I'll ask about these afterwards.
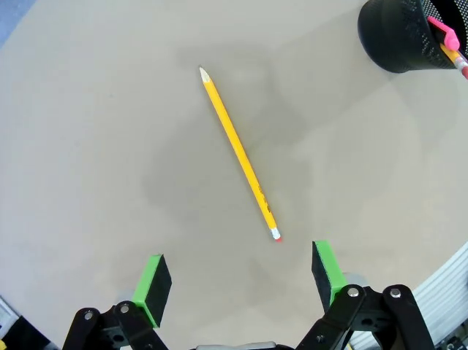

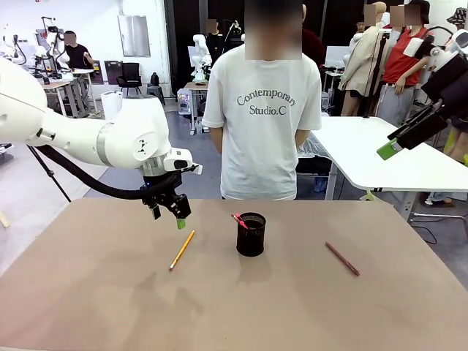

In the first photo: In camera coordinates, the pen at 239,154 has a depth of 24 centimeters.
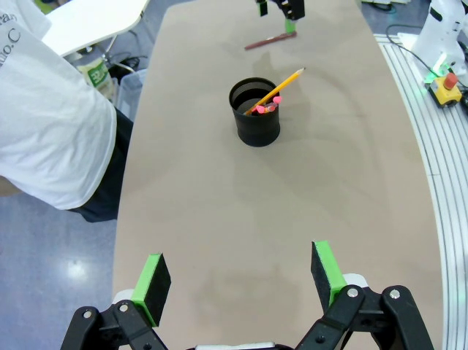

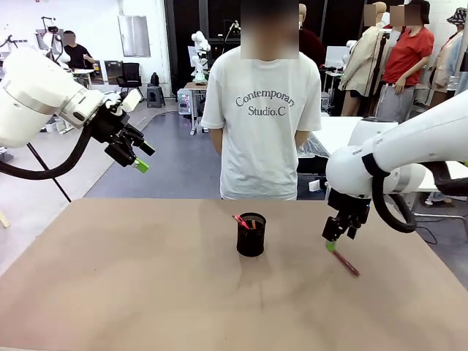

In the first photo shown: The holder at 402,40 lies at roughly 15 centimeters from the camera.
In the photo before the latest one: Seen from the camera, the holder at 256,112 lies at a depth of 41 centimeters.
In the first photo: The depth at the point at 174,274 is 28 centimeters.
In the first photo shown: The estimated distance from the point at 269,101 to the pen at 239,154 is 6 centimeters.
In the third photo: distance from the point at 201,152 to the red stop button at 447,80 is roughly 69 centimeters
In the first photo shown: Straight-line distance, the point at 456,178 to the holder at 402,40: 21 centimeters.
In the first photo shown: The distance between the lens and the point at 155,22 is 20 centimeters.
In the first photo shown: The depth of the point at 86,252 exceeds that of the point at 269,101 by 5 centimeters.
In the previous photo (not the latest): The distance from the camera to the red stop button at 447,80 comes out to 53 centimeters.
